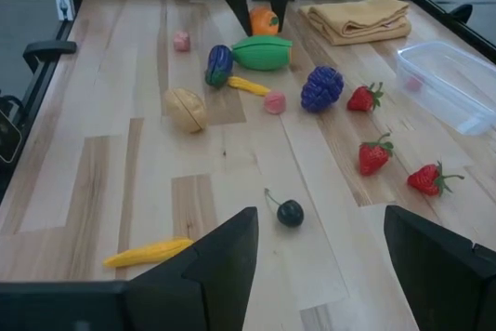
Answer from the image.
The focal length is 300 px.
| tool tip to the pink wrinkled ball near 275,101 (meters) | 0.293 |
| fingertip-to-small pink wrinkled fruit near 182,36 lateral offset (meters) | 0.181 to the left |
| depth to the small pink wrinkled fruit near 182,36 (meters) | 0.459 |
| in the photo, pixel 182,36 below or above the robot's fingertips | above |
